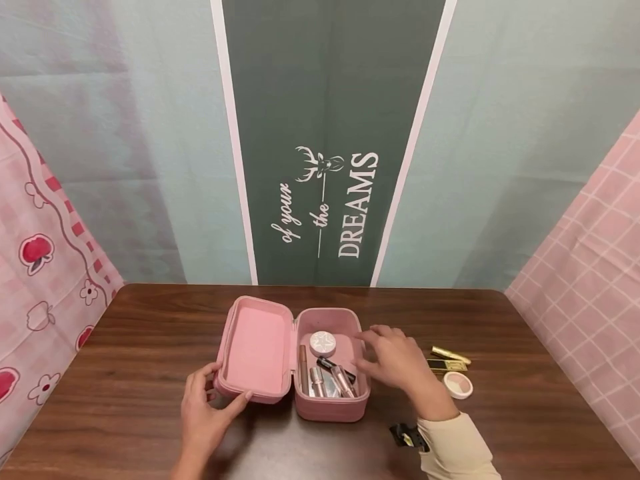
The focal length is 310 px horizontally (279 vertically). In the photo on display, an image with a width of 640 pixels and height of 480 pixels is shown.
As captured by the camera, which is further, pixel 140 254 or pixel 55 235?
pixel 140 254

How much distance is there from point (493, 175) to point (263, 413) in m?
0.65

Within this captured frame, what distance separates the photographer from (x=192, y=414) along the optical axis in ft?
1.29

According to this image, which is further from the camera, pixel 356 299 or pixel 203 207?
pixel 356 299

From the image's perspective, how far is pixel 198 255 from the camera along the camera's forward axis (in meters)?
0.71

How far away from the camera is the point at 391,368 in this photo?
436 mm

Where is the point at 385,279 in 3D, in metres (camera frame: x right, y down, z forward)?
(0.166, 0.115, 0.814)

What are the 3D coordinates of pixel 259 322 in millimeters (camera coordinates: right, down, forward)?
(-122, 184, 608)

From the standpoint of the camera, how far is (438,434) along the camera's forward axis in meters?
0.38

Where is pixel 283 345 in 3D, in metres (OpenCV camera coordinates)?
(-0.070, 0.224, 0.582)

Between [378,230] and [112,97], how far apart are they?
1.849 feet

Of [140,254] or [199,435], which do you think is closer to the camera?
[199,435]

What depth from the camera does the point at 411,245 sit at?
74.0cm

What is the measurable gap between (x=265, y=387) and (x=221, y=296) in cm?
30.8

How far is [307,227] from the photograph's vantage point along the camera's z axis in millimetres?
680

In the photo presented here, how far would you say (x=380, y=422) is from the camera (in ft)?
1.76

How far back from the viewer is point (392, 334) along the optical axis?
0.50 metres

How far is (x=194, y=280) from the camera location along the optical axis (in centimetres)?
77.4

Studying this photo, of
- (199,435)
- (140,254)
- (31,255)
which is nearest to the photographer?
(199,435)

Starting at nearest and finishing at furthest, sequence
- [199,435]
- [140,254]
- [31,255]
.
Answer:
[199,435] < [31,255] < [140,254]

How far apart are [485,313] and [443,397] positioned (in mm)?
454

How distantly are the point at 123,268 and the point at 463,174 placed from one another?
800 millimetres

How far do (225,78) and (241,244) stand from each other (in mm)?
379
